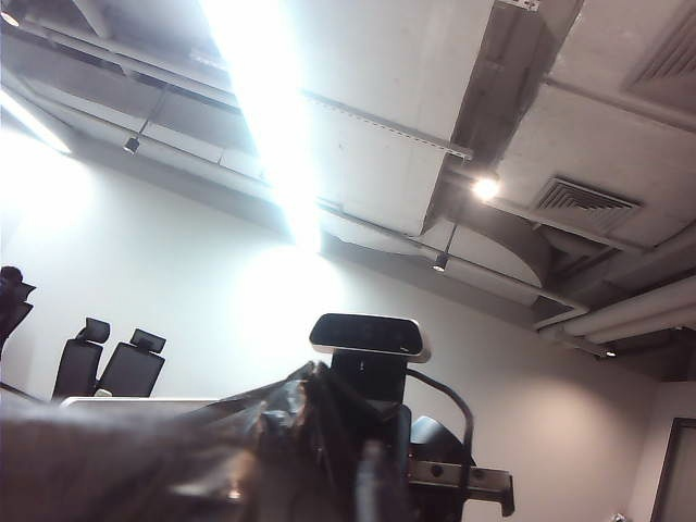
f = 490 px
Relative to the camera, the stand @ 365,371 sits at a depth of 307 millimetres.
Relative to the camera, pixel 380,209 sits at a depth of 4246 millimetres.
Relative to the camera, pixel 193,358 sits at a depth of 4843 millimetres.
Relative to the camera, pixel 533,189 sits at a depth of 3706 millimetres.
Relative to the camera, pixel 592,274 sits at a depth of 4623 millimetres.
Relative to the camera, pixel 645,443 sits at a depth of 5113 millimetres.
